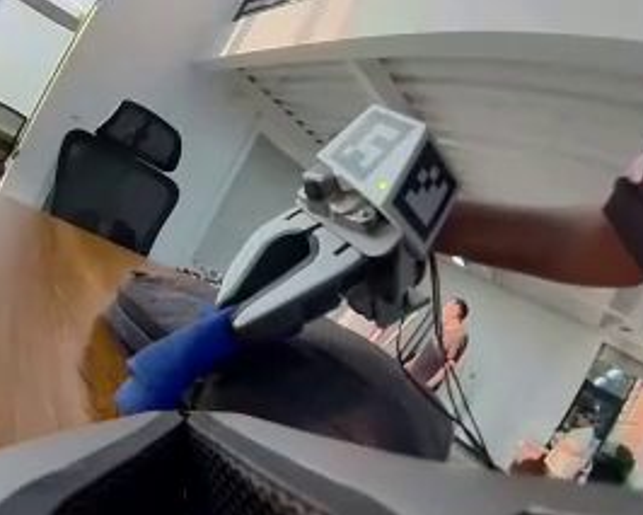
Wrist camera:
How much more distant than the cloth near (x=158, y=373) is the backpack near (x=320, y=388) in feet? 0.2
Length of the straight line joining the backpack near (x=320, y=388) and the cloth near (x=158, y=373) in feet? 0.4
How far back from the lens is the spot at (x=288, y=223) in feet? 1.0
